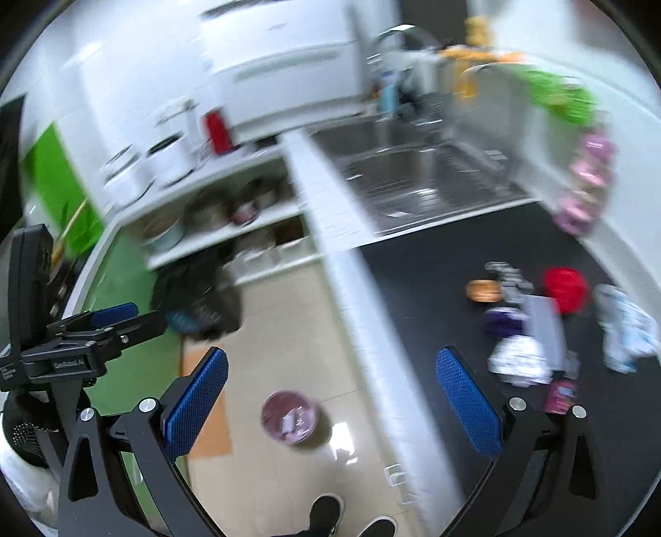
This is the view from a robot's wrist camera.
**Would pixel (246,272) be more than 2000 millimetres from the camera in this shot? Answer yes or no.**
no

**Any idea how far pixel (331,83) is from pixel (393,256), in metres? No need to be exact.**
0.84 metres

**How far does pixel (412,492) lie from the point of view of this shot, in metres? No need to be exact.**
0.17 metres

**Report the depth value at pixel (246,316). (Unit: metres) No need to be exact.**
1.39 metres

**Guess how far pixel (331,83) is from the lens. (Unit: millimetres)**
768 millimetres

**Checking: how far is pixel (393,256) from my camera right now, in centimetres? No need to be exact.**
37 centimetres

